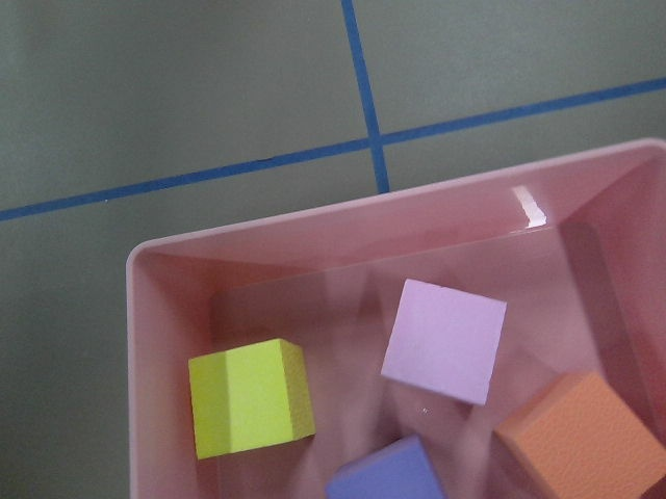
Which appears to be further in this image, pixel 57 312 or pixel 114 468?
pixel 57 312

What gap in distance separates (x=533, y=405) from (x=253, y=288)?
226 millimetres

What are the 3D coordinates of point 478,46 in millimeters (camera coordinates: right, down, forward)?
(135, -188, 448)

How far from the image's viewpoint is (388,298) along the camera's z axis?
37.8 cm

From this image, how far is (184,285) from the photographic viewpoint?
35.1cm

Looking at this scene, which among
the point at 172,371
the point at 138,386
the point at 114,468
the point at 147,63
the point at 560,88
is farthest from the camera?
the point at 147,63

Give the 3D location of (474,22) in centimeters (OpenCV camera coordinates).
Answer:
(13.3, -21.4, 45.5)

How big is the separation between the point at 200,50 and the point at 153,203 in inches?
6.54

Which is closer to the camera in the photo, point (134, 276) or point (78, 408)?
point (134, 276)

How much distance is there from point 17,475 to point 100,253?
195 mm

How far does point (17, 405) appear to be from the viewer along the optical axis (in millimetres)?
409

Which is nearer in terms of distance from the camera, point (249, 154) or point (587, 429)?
point (587, 429)

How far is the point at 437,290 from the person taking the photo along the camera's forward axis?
308 mm

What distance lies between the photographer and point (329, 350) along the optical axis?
375mm

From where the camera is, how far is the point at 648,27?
16.99 inches

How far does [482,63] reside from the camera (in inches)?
17.41

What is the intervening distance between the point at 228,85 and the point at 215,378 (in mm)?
290

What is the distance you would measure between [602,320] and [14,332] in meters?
0.489

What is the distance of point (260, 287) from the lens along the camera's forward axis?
39.3 cm

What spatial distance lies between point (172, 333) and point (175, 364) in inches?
0.82

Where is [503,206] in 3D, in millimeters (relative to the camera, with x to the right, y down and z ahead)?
(114, -28, 323)

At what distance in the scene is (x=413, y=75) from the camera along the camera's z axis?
0.448 metres

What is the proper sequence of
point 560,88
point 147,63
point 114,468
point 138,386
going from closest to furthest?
point 138,386 < point 114,468 < point 560,88 < point 147,63
